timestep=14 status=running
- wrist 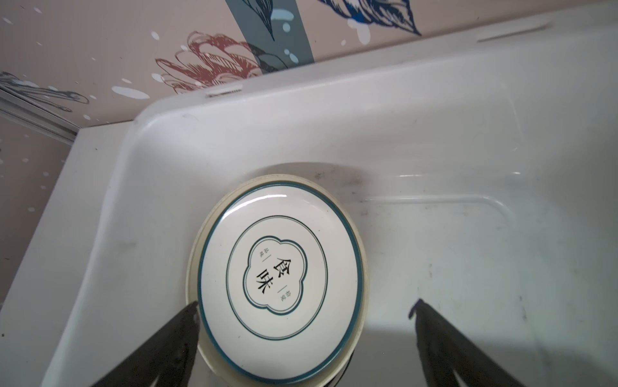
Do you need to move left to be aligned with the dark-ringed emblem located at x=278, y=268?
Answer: Yes
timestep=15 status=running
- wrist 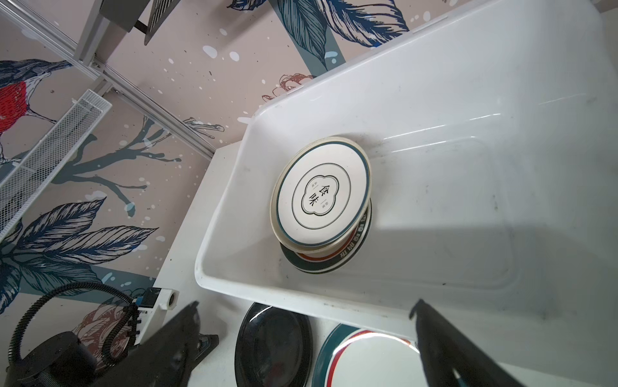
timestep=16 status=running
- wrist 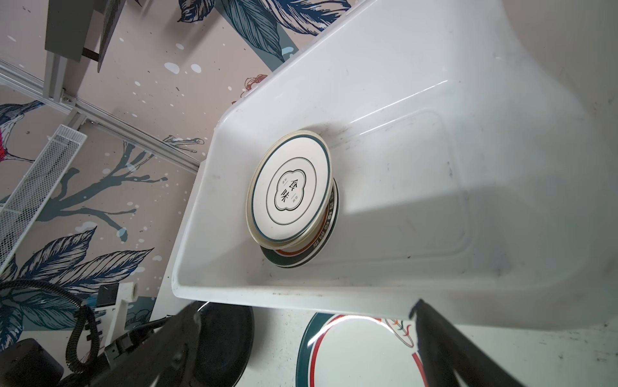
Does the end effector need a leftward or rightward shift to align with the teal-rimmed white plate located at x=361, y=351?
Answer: right
